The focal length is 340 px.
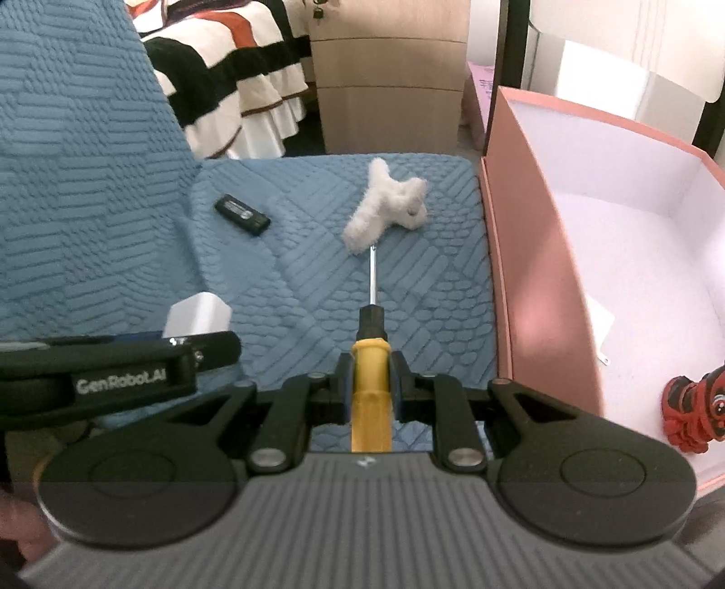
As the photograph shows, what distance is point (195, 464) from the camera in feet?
0.162

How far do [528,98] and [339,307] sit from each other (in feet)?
0.873

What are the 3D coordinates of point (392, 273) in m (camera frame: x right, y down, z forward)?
(0.021, -0.006, 0.283)

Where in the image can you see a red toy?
(693,412)

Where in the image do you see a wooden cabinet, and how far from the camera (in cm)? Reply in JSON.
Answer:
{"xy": [390, 68], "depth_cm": 75.8}

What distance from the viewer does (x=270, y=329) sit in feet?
0.859

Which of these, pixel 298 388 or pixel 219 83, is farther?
pixel 219 83

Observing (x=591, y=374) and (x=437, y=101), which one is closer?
(x=591, y=374)

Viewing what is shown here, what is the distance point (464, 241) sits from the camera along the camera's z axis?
0.295 metres

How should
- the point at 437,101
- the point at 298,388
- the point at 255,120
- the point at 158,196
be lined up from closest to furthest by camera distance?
the point at 298,388 → the point at 158,196 → the point at 255,120 → the point at 437,101

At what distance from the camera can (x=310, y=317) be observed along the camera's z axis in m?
0.263

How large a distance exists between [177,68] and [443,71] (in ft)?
2.140

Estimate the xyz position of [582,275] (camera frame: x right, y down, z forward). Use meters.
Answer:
(0.204, -0.005, 0.273)

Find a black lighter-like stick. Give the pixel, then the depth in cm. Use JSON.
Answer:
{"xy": [243, 214], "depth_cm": 33.2}

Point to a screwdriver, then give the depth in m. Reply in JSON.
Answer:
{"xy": [370, 363], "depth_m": 0.135}

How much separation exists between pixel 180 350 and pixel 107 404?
1.41 inches

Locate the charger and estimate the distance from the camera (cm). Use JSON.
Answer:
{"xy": [200, 315], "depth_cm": 17.5}

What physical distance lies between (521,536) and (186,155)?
19.13 inches

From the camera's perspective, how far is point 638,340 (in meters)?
0.228

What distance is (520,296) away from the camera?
20.1 centimetres

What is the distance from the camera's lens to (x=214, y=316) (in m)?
0.183

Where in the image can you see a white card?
(598, 326)

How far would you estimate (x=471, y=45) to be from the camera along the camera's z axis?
38.50 inches
